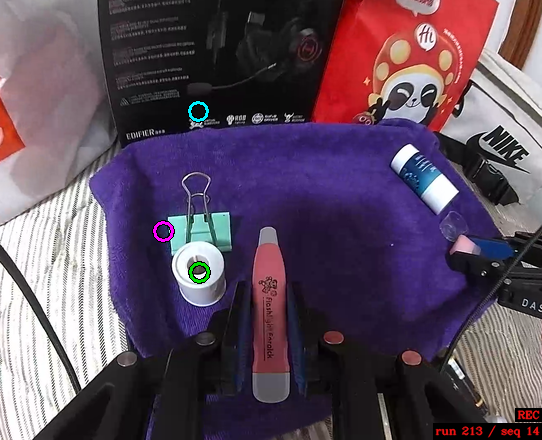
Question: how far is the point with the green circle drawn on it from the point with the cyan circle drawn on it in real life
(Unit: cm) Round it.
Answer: about 16 centimeters

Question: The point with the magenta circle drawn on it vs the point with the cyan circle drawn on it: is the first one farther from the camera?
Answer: no

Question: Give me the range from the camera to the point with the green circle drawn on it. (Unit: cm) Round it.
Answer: about 14 centimeters

